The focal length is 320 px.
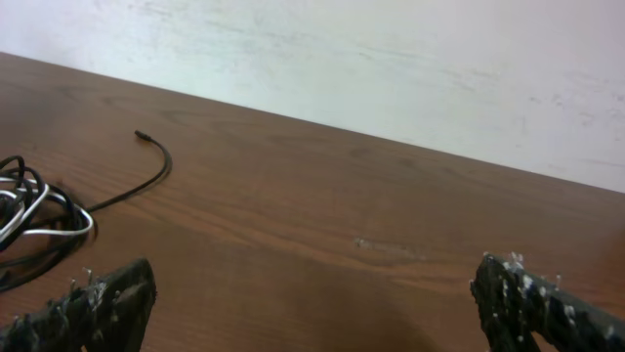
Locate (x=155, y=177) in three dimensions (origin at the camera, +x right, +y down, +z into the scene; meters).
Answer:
(-0.190, 0.004, 0.391)

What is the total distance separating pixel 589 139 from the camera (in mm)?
552

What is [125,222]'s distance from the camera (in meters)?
0.322

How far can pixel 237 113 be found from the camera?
1.944 ft

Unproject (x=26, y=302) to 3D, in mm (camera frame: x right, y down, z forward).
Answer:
(-215, 97, 239)

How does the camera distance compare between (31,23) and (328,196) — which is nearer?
(328,196)

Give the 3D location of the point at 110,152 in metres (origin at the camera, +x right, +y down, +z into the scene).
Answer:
(-0.265, -0.030, 0.420)

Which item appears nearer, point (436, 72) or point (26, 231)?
point (26, 231)

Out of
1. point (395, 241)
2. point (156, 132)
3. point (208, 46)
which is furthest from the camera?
point (208, 46)

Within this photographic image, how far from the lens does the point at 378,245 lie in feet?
1.169

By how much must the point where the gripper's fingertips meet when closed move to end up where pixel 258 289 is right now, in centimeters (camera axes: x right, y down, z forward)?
(-4.5, 6.8, 18.8)

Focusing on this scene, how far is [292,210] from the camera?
1.258 feet

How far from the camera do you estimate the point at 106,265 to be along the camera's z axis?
0.277 metres

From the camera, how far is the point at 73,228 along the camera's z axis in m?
0.302

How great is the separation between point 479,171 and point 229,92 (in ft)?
1.595

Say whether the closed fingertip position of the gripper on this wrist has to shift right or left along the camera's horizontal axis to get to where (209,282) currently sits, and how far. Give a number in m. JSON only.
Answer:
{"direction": "left", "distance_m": 0.088}

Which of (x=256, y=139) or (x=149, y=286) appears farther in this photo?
(x=256, y=139)

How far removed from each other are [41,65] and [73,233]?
54.7 centimetres

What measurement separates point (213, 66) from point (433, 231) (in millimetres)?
479

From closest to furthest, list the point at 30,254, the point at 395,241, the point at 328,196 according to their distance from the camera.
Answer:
the point at 30,254
the point at 395,241
the point at 328,196

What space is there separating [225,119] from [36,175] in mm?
295

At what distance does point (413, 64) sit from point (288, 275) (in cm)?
41.8

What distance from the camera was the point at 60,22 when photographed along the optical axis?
0.604 metres

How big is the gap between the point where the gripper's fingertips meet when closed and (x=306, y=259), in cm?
23.3

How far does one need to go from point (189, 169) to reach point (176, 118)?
161 millimetres

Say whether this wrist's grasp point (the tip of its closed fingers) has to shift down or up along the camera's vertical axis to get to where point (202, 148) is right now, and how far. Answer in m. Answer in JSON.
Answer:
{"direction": "up", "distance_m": 0.074}

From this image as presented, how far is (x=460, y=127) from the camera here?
1.895 feet
